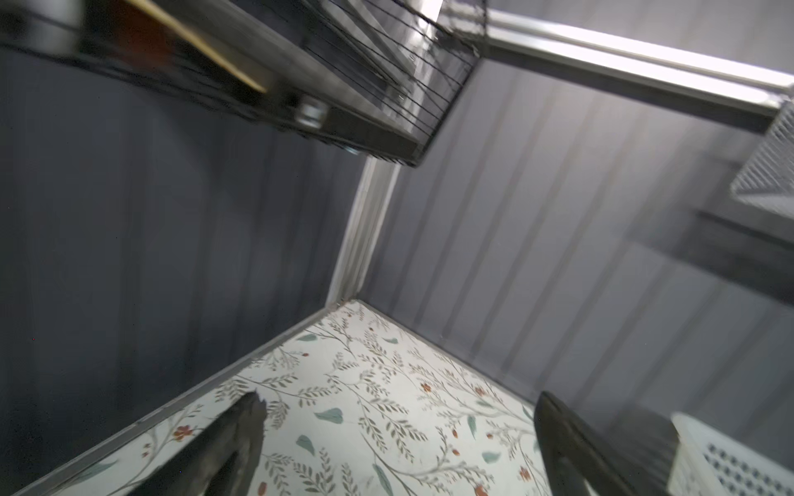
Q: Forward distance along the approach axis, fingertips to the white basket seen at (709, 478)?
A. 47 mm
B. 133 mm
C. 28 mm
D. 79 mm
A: D. 79 mm
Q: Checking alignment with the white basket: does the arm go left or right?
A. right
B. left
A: A. right
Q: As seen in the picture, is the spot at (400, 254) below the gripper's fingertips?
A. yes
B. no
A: B. no
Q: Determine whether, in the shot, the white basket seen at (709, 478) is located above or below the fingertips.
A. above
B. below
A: B. below
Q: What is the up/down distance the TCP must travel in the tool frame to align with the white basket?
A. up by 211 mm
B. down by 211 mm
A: B. down by 211 mm
